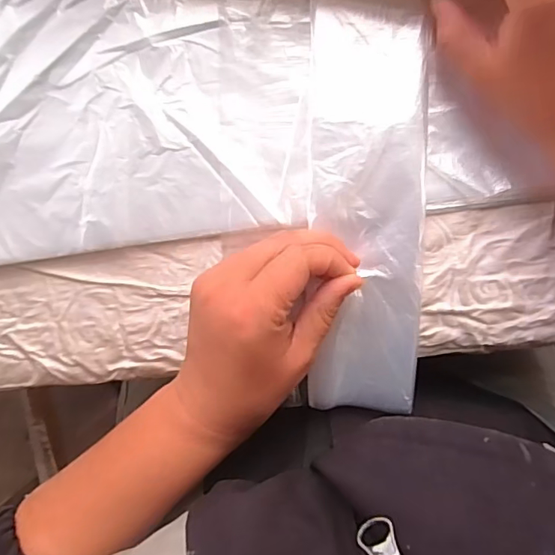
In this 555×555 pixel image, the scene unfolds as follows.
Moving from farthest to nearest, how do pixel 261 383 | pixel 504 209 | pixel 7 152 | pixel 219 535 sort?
pixel 7 152, pixel 504 209, pixel 261 383, pixel 219 535

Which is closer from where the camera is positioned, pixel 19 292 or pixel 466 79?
pixel 466 79

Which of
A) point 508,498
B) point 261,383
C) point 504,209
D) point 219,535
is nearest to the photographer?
point 508,498

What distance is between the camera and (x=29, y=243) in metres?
0.30

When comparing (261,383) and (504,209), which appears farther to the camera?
(504,209)

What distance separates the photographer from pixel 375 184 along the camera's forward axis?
26.9 centimetres

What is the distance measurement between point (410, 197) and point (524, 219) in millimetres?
68

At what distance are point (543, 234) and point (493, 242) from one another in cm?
2.8

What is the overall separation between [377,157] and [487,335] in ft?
0.40

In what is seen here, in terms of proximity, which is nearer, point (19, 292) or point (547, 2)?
point (547, 2)

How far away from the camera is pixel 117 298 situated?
0.30 metres

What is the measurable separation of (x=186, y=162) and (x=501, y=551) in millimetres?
237

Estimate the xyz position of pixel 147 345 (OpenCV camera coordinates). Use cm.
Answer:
(-7.6, 4.0, 30.7)

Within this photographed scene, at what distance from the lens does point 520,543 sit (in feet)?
0.40

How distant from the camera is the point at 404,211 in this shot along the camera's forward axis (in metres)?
0.27

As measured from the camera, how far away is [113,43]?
285mm

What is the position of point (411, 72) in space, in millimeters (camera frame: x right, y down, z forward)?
(75, -115, 260)

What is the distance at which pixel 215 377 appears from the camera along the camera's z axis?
9.57 inches

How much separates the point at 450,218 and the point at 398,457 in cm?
15.7

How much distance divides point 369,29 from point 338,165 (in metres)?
0.08

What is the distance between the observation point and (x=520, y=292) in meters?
0.27

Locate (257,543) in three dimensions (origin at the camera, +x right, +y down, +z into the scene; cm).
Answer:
(-0.6, 9.6, 18.7)

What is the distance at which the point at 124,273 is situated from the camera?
30.0 centimetres
